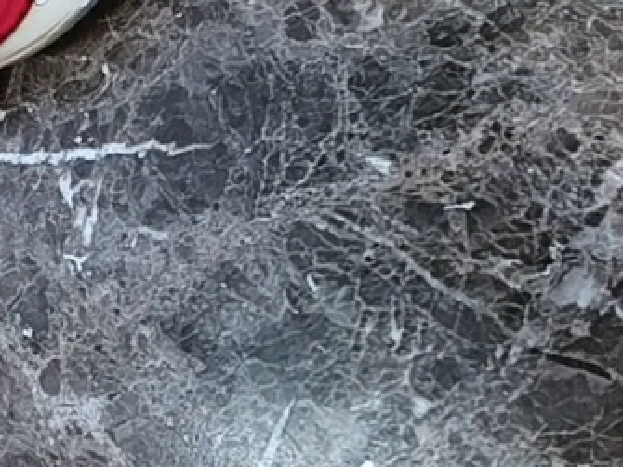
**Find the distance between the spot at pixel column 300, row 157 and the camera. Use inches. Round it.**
approx. 8 inches

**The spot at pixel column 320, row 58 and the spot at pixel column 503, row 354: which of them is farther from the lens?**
the spot at pixel column 320, row 58

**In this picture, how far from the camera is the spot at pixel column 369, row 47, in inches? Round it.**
approx. 8 inches

